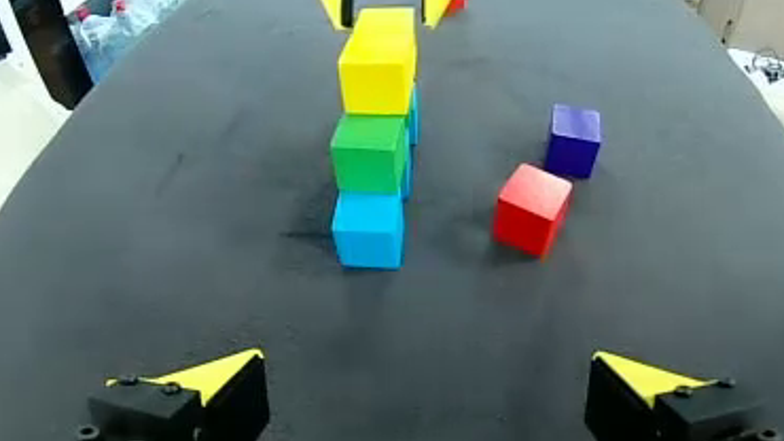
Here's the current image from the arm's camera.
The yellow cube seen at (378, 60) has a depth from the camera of 191 mm.
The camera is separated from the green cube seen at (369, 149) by 197 mm.
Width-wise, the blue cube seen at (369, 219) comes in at 32 mm.
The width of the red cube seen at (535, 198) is 33 mm.
